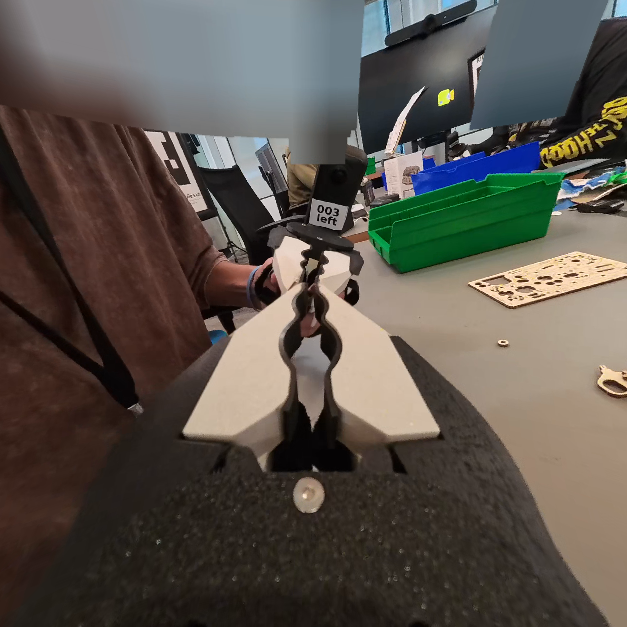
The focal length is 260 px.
**Question:** How much distance separates the camera from the spot at (291, 458)? No need to be exact.
**Answer:** 20 centimeters

**Question:** camera distance: the spot at (224, 389) less than the spot at (382, 72)?
**Answer:** yes

**Question:** How far is it from the spot at (291, 458) over to the spot at (382, 88)? No need to be exact.
**Answer:** 407 centimeters

**Question:** Which one is less deep in the scene, the spot at (374, 278) or the spot at (8, 182)?
**Answer:** the spot at (8, 182)

**Question:** Distance of the spot at (382, 88) from the lens? No need to be exact.
**Answer:** 309 centimeters

**Question:** What's the range from the camera to the spot at (57, 356)? No need to be exact.
**Answer:** 18 centimeters

**Question:** Estimate the distance that separates the spot at (382, 72) and the spot at (57, 356). No need to be exact.
**Answer:** 411 centimeters

